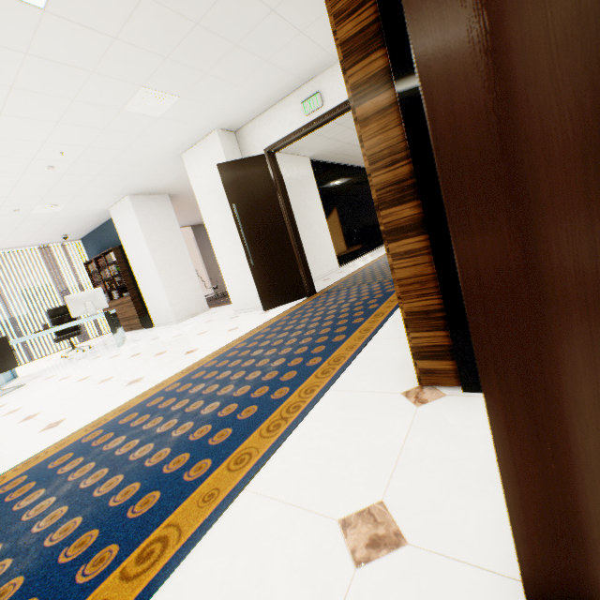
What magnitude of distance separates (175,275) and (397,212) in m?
6.73

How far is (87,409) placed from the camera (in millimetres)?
2809

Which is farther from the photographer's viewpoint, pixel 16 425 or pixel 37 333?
pixel 37 333

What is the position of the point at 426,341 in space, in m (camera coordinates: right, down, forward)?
(0.61, 0.20, 1.46)

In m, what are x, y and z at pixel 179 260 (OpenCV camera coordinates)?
(-2.93, -0.97, 7.29)

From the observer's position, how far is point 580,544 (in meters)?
0.55

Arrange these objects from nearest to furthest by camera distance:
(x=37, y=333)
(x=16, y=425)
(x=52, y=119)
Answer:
(x=16, y=425) < (x=52, y=119) < (x=37, y=333)

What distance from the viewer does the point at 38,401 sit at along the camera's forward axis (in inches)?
143

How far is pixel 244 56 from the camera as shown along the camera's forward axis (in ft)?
10.8

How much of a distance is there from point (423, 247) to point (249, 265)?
12.7ft

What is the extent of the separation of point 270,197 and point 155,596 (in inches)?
188

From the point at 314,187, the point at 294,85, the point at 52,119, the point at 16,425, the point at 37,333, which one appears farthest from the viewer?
the point at 314,187

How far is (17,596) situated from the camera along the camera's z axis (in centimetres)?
103

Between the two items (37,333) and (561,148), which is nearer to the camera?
(561,148)

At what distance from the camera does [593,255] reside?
42 centimetres

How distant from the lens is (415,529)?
867 mm

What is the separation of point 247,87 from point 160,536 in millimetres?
4550

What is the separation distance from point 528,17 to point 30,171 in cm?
592

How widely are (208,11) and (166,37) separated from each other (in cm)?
46

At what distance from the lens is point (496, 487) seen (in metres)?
0.92

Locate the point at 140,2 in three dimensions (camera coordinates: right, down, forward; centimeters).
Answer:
(-124, -230, 232)

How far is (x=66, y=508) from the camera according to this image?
142cm

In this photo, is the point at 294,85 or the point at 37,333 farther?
the point at 37,333
